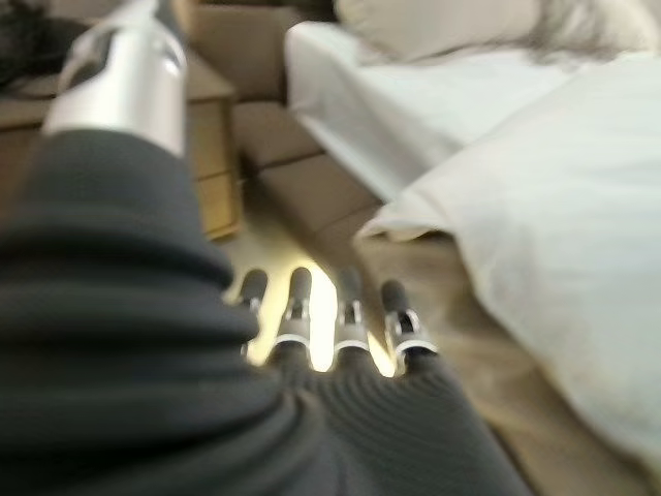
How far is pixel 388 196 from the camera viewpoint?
1.921 feet

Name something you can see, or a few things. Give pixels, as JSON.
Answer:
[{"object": "bedside cabinet", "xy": [212, 133]}]

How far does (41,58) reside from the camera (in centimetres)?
45.0

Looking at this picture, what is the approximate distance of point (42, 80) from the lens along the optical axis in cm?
45.3
